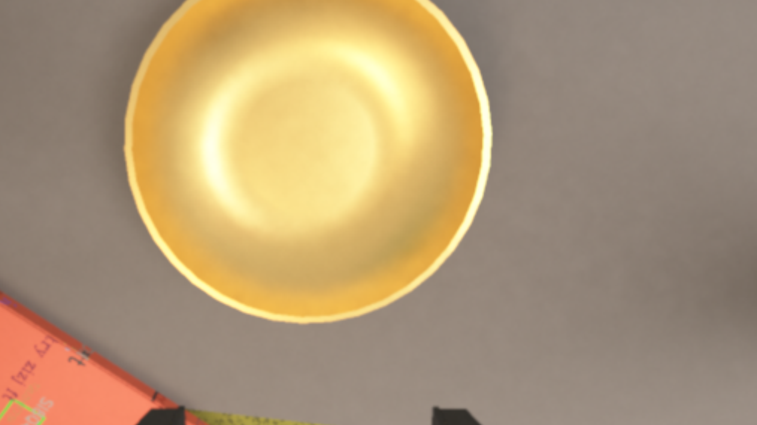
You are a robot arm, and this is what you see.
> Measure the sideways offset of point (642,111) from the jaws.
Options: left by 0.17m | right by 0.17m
right by 0.17m
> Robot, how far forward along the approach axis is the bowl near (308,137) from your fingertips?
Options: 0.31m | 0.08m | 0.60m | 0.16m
0.16m
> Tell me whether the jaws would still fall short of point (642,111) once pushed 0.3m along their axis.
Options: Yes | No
No
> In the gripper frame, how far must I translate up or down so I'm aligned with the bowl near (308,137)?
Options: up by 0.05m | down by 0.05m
up by 0.05m
